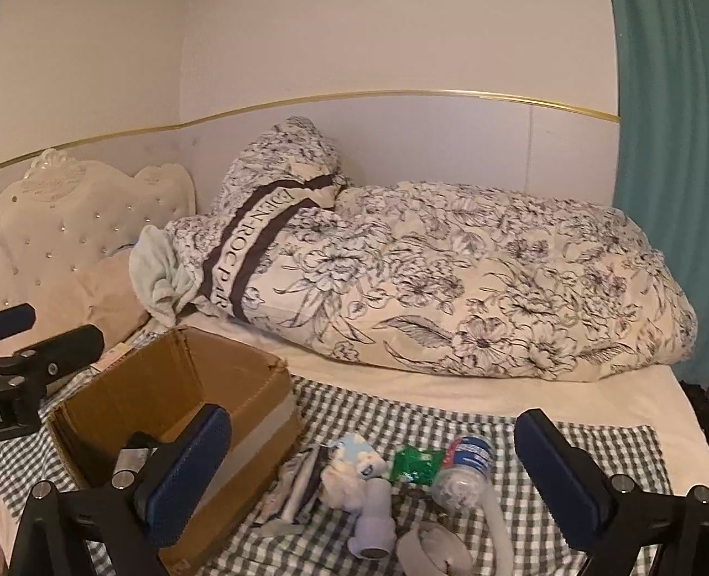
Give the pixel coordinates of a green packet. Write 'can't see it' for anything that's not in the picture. (416, 463)
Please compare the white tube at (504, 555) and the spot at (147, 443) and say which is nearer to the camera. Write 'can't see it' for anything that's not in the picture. white tube at (504, 555)
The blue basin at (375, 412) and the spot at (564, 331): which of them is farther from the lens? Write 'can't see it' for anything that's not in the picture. can't see it
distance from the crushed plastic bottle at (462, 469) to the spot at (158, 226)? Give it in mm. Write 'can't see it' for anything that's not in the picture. 1690
